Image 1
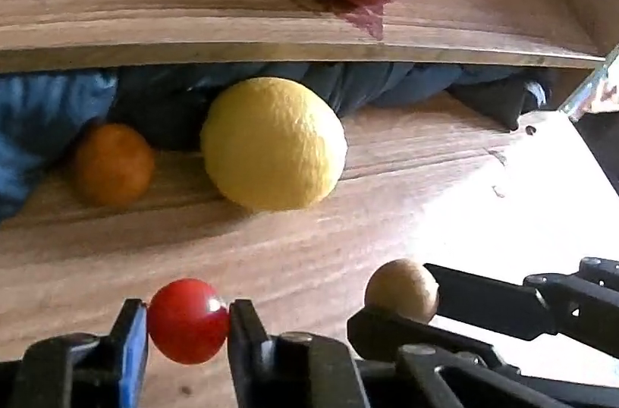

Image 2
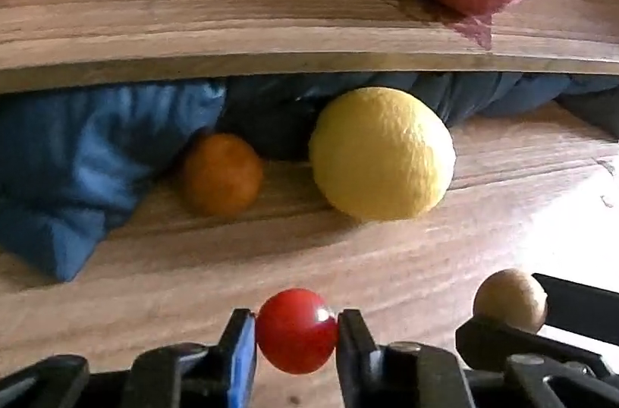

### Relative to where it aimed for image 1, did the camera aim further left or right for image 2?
left

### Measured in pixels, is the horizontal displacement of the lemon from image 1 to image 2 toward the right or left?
right

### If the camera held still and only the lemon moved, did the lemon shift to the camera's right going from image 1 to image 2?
yes

